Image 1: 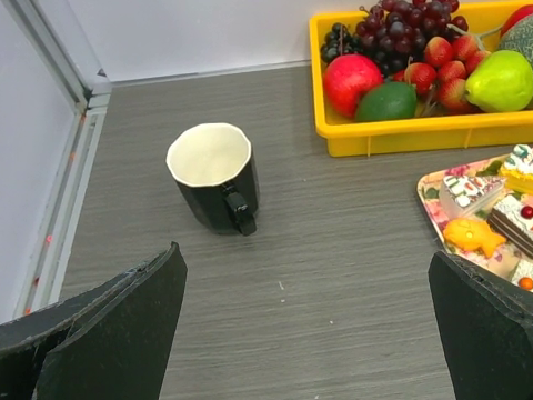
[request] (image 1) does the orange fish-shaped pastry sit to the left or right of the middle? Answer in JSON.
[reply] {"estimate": "right"}
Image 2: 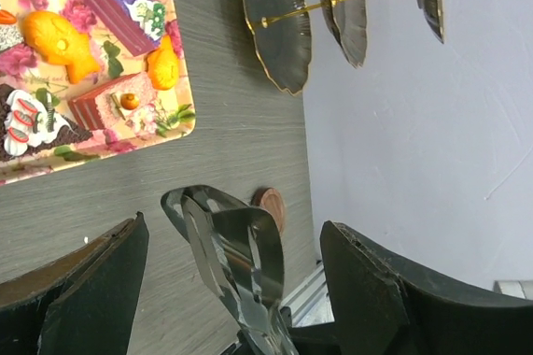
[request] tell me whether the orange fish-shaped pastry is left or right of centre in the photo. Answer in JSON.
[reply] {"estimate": "left"}
